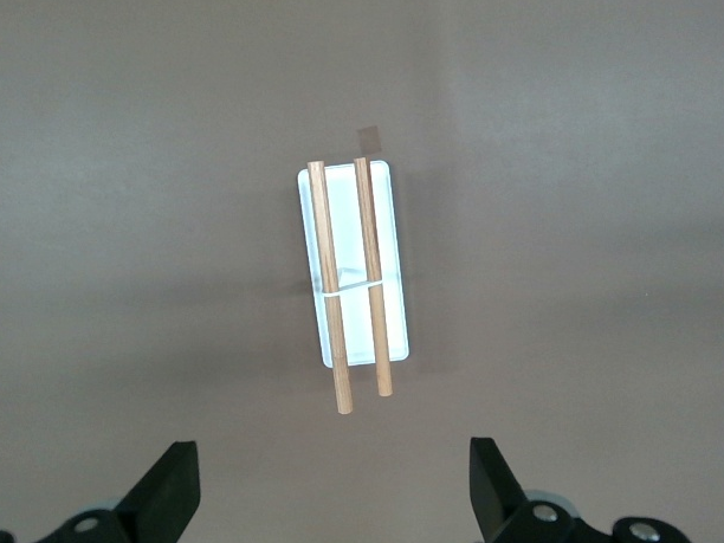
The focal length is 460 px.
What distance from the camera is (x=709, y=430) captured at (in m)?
0.580

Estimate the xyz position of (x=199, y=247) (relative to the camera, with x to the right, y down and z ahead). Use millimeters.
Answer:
(-193, -28, 545)

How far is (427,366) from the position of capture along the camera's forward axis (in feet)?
1.861

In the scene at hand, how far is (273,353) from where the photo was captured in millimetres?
565

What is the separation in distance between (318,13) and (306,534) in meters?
0.643

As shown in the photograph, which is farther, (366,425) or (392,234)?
(366,425)

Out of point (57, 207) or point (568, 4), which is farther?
point (57, 207)

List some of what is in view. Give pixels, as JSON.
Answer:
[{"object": "rack", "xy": [350, 276]}]

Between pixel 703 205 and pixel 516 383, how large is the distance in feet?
1.004

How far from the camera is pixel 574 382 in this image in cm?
57.0

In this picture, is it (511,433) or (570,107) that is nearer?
(570,107)

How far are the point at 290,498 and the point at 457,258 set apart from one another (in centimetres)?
37.9

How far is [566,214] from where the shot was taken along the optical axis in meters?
0.538

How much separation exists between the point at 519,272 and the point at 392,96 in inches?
10.02

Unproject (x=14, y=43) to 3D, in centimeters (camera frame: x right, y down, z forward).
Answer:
(-38.4, -25.3, 51.0)

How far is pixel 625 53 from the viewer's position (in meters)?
0.509

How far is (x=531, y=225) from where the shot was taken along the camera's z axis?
53.9 centimetres

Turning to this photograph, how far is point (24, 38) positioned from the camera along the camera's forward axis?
0.509 metres
